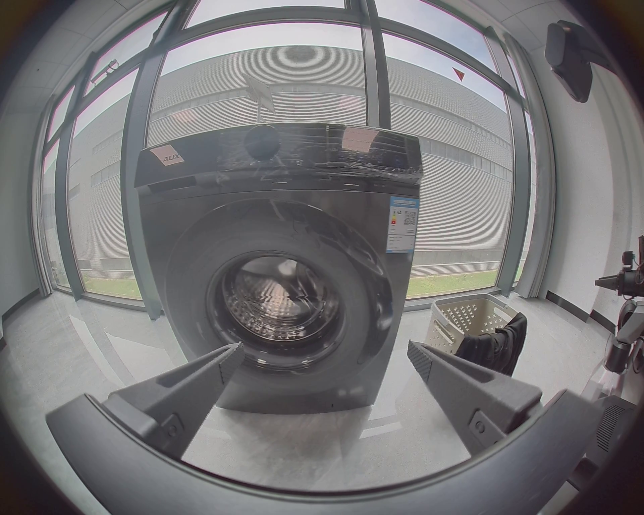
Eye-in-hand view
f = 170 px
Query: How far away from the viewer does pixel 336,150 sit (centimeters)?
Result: Pixel 336,150 sits about 26.0 cm away.
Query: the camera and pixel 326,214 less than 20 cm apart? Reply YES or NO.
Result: NO
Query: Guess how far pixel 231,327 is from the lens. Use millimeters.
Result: Its depth is about 386 mm.
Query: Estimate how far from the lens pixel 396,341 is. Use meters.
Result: Roughly 0.849 m.
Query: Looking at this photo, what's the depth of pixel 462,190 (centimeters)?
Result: About 96.1 cm.
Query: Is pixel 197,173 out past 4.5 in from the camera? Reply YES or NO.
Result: YES
